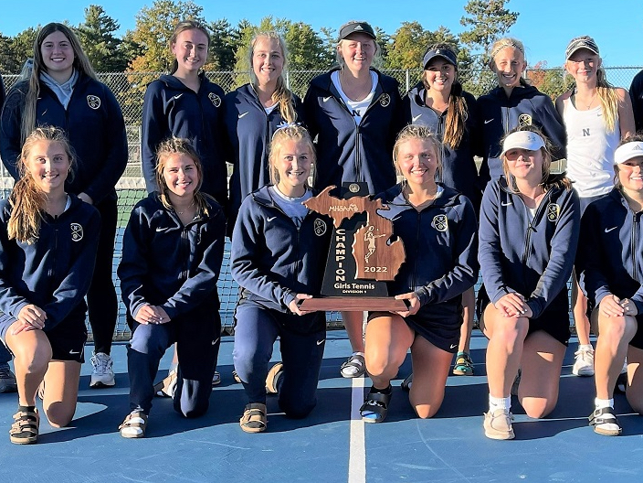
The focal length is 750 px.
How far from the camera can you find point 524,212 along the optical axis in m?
3.82

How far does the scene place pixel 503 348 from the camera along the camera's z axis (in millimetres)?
3590

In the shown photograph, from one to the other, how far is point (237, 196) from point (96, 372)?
133 cm

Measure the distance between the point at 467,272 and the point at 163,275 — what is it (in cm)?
158

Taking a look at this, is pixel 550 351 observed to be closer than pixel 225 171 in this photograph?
Yes

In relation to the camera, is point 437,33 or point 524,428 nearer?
point 524,428

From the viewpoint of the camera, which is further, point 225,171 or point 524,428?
point 225,171

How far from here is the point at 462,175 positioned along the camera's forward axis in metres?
4.41

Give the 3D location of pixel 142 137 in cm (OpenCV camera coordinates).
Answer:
(-106, -61, 441)

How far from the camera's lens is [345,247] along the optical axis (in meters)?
3.76

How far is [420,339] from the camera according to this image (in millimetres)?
3862

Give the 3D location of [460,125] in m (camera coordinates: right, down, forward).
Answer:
(0.81, -0.67, 4.38)

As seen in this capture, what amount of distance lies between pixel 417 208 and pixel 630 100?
5.48ft

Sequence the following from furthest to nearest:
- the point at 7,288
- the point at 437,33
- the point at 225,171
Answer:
the point at 437,33, the point at 225,171, the point at 7,288

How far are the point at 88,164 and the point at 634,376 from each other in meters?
3.18

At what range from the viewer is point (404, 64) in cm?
4289

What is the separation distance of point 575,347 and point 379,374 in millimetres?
1936

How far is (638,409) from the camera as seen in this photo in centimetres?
385

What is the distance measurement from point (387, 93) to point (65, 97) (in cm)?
186

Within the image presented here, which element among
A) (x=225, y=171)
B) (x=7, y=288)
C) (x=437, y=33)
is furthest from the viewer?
(x=437, y=33)

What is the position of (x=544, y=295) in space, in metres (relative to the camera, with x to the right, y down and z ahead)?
(1.09, 0.26, 3.69)

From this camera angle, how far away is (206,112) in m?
4.37

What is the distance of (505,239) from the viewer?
3849 millimetres
